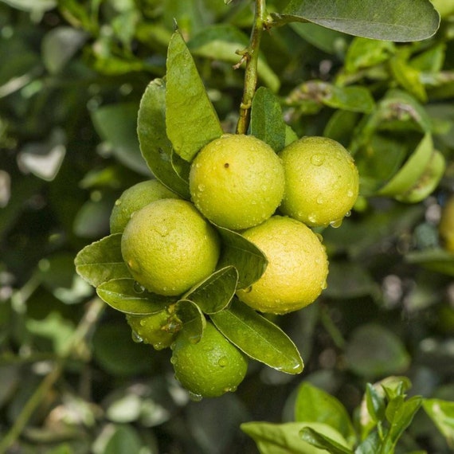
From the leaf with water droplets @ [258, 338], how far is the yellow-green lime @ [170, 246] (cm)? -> approx. 6.4 centimeters
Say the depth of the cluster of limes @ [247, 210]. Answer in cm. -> approx. 46.1 centimeters
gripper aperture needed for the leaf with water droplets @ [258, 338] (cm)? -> approx. 2.0 centimeters
